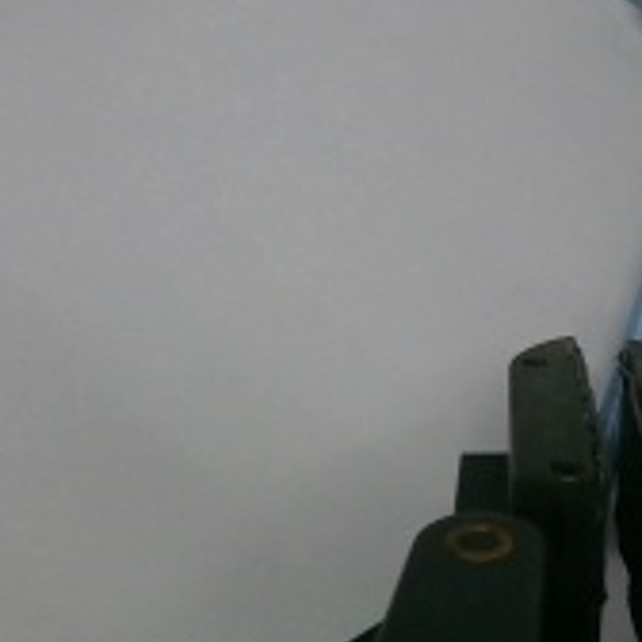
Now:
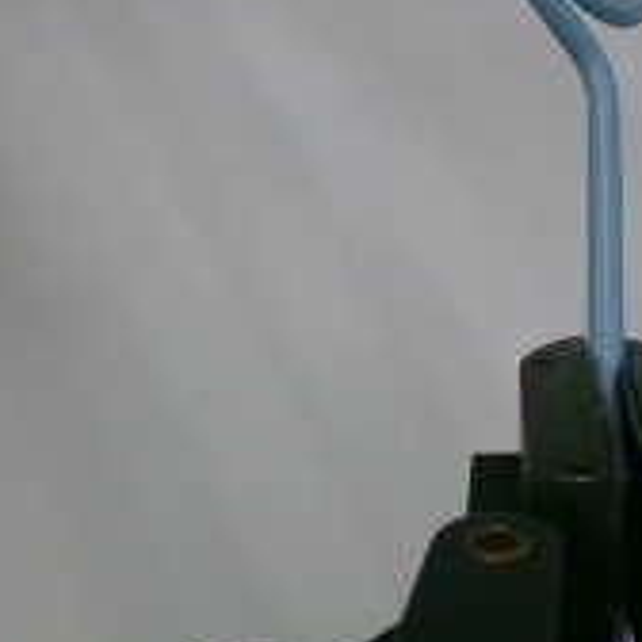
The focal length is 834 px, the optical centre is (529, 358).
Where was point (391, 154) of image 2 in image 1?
[557, 181]
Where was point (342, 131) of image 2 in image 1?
[454, 167]
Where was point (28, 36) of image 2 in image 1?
out of view
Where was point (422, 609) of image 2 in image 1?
on the gripper
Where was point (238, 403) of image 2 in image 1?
out of view
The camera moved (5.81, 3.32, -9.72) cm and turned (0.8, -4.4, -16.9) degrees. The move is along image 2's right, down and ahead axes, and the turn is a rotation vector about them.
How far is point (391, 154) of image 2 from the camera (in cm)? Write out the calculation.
In image 1: (557, 181)
Lens distortion: small
Corrected for the turn = (557, 181) rotated by (-0.8, 4.4, 16.9) degrees = (669, 217)
Disparity in x = 669 − 391 = 278 px
Pixels from centre = 669 − 529 = 140 px
Depth = (focal length × move right − pixels from centre × move ahead) / disparity = (834 × 5.81 − 140 × (-9.72)) / 278 = (4845.54 − (-1360.8)) / 278 = 6206.34 / 278 = 22.3 cm
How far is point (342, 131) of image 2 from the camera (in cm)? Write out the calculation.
In image 1: (454, 167)
Lens distortion: small
Corrected for the turn = (454, 167) rotated by (-0.8, 4.4, 16.9) degrees = (574, 175)
Disparity in x = 574 − 342 = 232 px
Pixels from centre = 574 − 529 = 45 px
Depth = (focal length × move right − pixels from centre × move ahead) / disparity = (834 × 5.81 − 45 × (-9.72)) / 232 = (4845.54 − (-437.4)) / 232 = 5282.94 / 232 = 22.8 cm
